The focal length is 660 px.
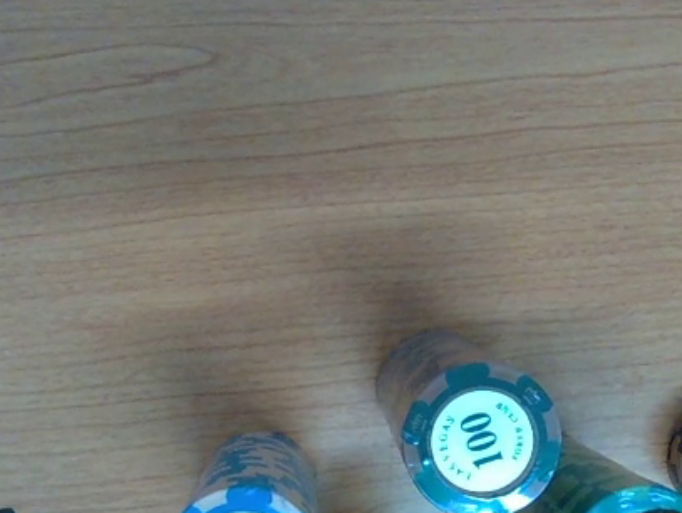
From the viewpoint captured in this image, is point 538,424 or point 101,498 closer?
point 538,424

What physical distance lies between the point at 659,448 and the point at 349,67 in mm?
173

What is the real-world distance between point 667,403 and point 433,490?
0.119 meters

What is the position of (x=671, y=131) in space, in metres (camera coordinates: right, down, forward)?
(0.116, -0.043, 0.236)

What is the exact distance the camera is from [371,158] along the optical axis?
0.754 feet

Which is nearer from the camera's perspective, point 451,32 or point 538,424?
point 538,424

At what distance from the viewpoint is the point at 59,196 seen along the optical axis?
223mm

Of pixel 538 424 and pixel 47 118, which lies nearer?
pixel 538 424

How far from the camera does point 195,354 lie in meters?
0.224

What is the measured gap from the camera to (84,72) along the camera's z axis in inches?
8.88

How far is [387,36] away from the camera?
23.2 cm

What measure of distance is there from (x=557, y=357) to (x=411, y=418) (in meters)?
0.092

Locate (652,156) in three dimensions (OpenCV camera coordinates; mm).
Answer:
(109, -35, 236)

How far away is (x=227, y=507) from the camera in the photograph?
0.155m

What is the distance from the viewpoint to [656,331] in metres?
0.234

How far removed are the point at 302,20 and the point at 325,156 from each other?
4.7cm

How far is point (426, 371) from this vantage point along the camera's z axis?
0.172 m

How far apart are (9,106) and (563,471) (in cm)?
21.4

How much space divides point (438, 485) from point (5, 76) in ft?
0.633

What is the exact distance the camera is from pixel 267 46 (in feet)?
0.753

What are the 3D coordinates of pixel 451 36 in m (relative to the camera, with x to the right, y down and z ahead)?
(0.038, -0.075, 0.233)
